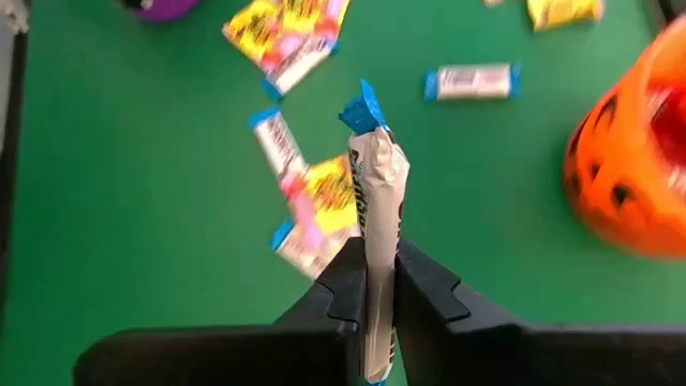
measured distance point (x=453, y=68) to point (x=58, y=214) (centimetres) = 45
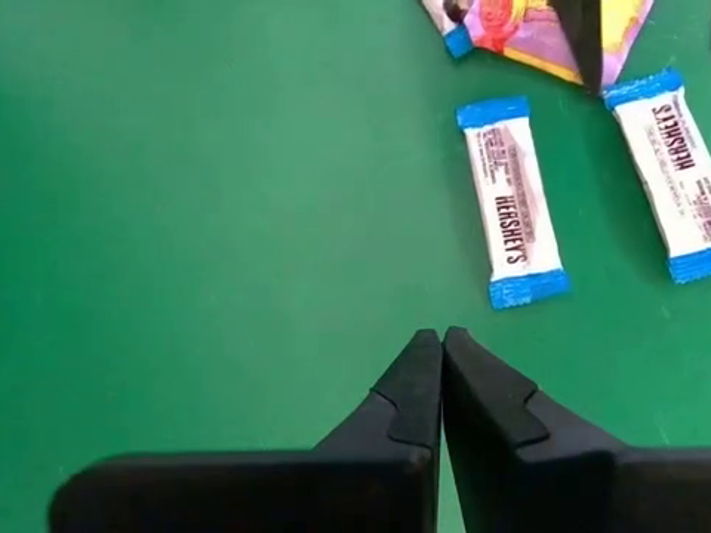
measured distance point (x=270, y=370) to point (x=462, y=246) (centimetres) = 11
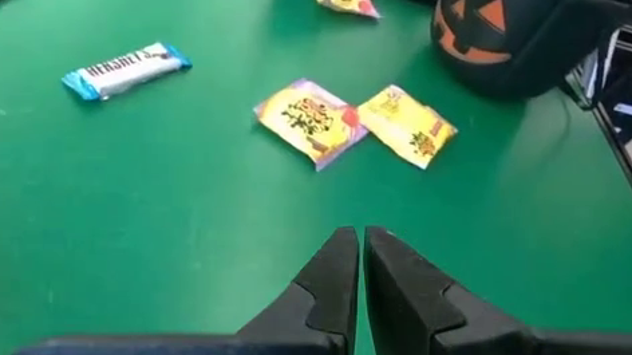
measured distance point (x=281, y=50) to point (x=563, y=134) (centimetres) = 30
